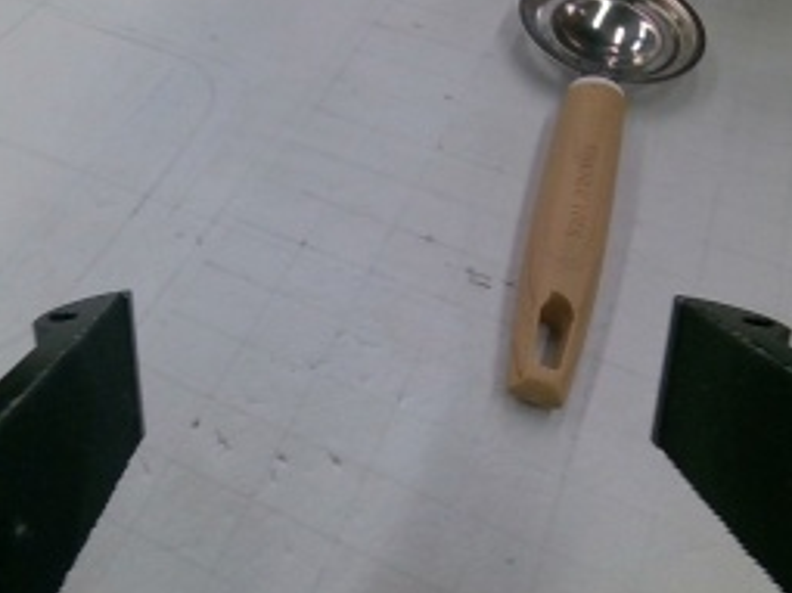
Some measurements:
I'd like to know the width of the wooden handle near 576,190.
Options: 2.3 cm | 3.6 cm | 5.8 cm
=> 2.3 cm
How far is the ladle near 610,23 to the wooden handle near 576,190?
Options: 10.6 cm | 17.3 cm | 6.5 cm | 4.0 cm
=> 10.6 cm
